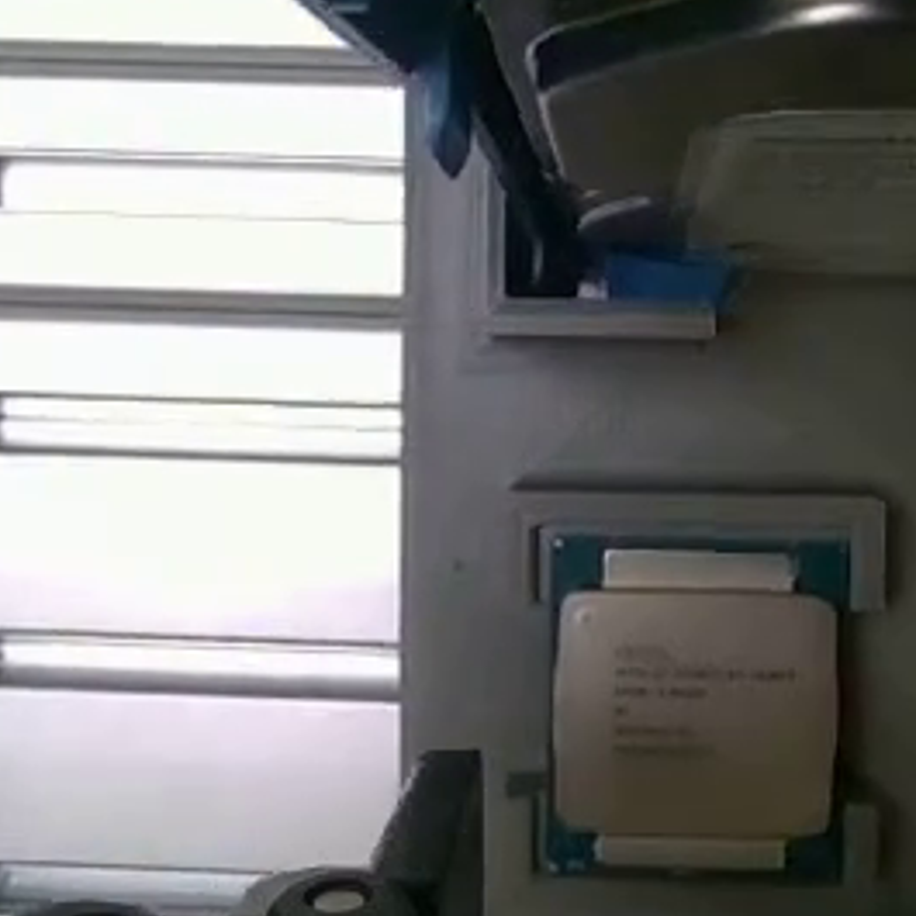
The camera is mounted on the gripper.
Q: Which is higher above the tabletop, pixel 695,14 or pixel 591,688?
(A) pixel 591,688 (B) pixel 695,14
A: B
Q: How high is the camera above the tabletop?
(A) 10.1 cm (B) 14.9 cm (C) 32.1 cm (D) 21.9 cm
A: D
